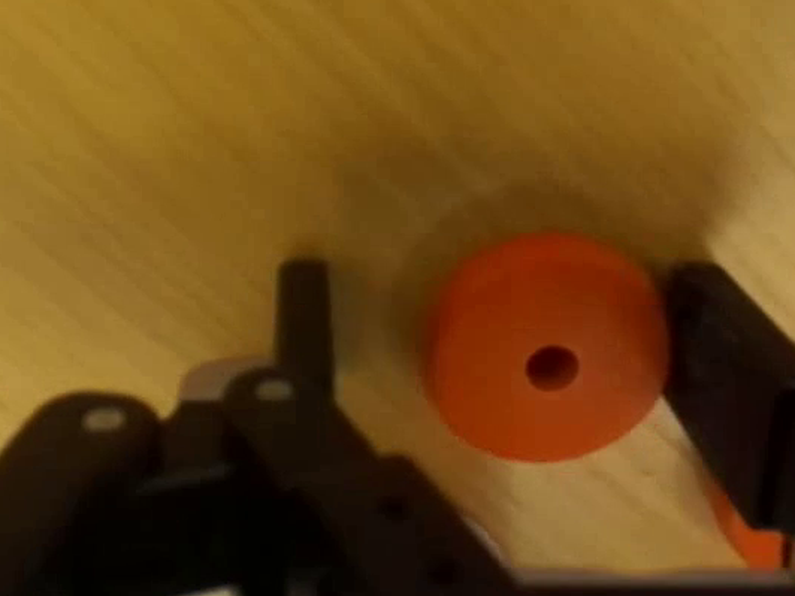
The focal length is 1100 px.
To grasp the orange disc at 544,365, the gripper must open about 34 millimetres.
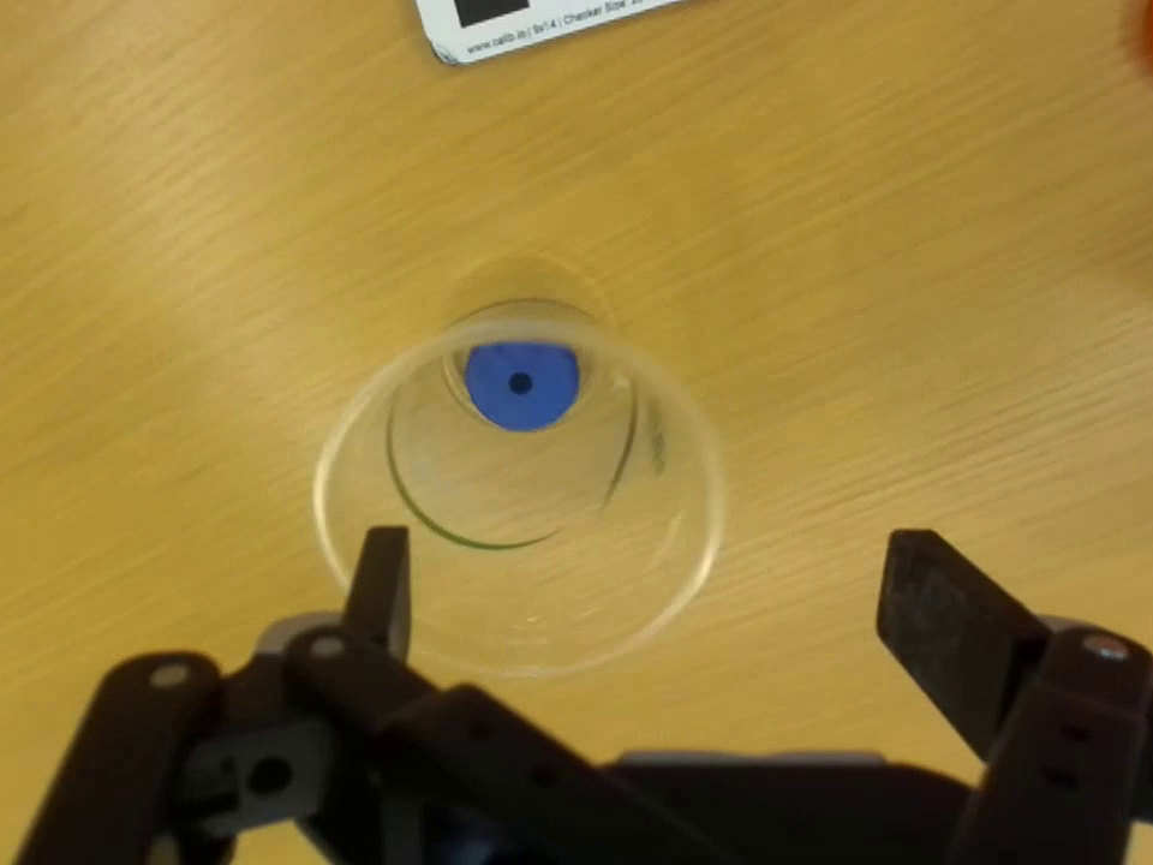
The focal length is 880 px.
To grasp the blue disc, the gripper must open about 37 millimetres.
